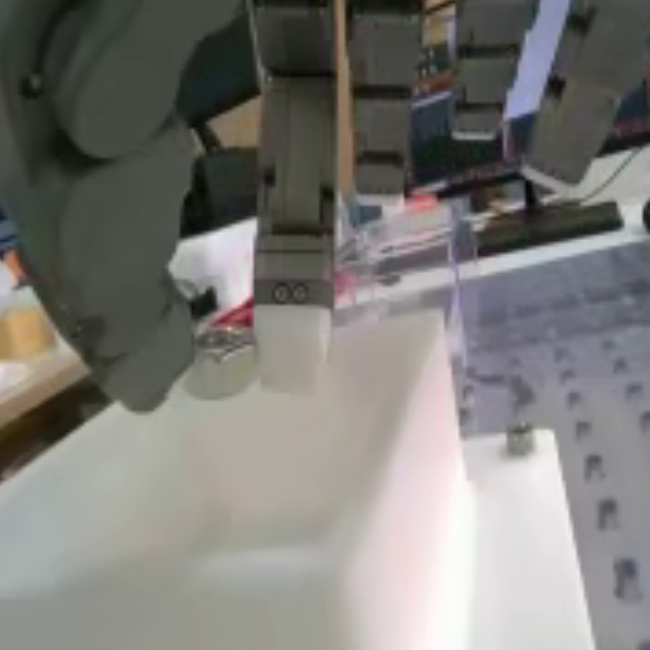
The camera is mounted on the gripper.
Please report the distance between the lens and the surface at x=244, y=78.
Answer:
~125.8 cm
How far is the surface at x=49, y=383 from the small metal fastener at x=519, y=438?
Answer:
~86.6 cm
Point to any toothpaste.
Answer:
Not found
Q: distance between the surface at x=420, y=145 and the surface at x=236, y=203?
Answer:
~46.4 cm
